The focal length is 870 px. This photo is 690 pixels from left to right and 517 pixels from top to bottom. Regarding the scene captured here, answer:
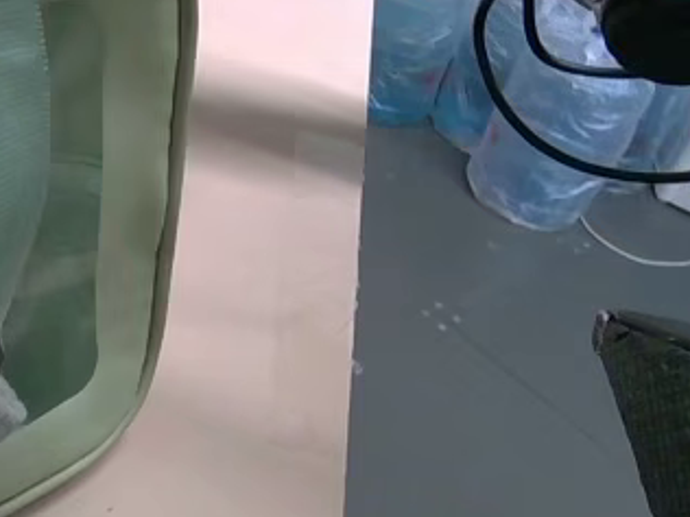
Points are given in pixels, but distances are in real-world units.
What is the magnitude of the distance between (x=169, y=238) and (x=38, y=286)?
0.119 ft

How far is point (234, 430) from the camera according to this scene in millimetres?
254

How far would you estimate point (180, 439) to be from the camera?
0.801ft

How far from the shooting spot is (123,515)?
21.8 centimetres

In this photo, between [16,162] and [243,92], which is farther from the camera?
[243,92]

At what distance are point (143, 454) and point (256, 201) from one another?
5.67 inches

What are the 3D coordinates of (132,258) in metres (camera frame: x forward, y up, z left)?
(0.221, 0.000, 0.056)

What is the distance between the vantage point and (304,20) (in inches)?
20.39

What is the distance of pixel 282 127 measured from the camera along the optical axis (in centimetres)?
41.1

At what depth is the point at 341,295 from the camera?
0.32 metres

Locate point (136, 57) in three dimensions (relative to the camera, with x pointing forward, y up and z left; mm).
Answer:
(191, 45, 47)

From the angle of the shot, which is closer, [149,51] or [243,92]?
[149,51]

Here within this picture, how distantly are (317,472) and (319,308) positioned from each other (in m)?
0.08

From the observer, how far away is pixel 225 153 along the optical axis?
0.38 metres

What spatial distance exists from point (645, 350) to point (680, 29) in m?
0.30

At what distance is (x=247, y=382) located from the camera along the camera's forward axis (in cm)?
27.2

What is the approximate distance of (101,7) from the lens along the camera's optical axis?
0.18 m

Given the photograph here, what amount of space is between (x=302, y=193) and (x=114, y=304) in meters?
0.16

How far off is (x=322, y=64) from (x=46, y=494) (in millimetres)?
319

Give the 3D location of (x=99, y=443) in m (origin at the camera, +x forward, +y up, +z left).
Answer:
(0.232, -0.052, 0.068)
